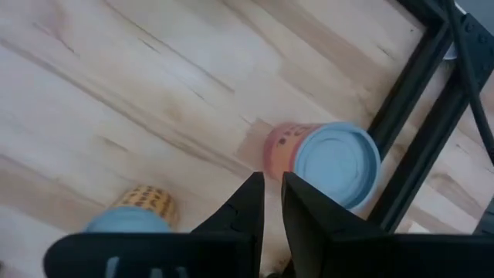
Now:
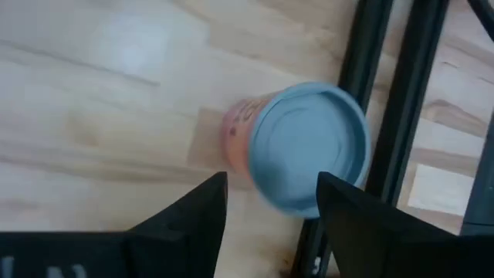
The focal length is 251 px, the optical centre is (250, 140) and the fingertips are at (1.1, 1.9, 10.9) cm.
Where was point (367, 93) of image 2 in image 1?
[387, 147]
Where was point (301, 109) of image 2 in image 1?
[337, 139]
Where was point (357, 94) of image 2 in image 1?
[379, 146]
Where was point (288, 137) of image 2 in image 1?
[323, 155]
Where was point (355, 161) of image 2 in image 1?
[363, 190]
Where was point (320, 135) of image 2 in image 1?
[346, 161]
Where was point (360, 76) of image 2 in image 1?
[385, 132]
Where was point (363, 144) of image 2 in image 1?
[373, 180]
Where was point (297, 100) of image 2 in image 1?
[337, 132]
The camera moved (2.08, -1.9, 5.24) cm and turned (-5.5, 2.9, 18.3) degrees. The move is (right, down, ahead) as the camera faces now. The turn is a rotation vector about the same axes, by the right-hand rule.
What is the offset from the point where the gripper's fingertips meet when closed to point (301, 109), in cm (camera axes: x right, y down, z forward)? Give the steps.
Match in image 1: (337, 139)
Lens distortion: small
Without the rotation = (337, 139) rotated by (5.5, -2.9, -18.3) degrees = (316, 90)
Parallax in y = 90 − 109 = -19 px
Pixels from centre = 90 − 140 = -50 px
Depth = (focal length × move down − pixels from centre × move ahead) / parallax = (251 × (-1.9) − (-50) × 5.24) / (-19) = (-476.9 − (-262)) / (-19) = -214.9 / (-19) = 11.3 cm
Right of the camera = (x − centre x) × depth / focal length = (301 − 250) × 11.3 / 251 = 2.3 cm
Down from the camera = (y − centre y) × depth / focal length = (109 − 140) × 11.3 / 251 = -1.4 cm
From the fingertips = (right, down, depth) − fingertips = (2.3, -1.4, 11.3) − (1.1, 1.9, 10.9) = (1.2, -3.3, 0.4) cm
Between the fingers? no
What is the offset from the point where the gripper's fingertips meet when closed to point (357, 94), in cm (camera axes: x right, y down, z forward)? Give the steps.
Match in image 1: (379, 146)
Lens distortion: small, but the parallax is too slight for a reliable depth
Estimated depth ≈ 20.3 cm
Right of the camera = (x − centre x) × depth / focal length = (357 − 250) × 20.3 / 251 = 8.7 cm
Down from the camera = (y − centre y) × depth / focal length = (94 − 140) × 20.3 / 251 = -3.7 cm
From the fingertips = (right, down, depth) − fingertips = (8.7, -3.7, 20.3) − (1.1, 1.9, 10.9) = (7.6, -5.6, 9.4) cm
Between the fingers? no
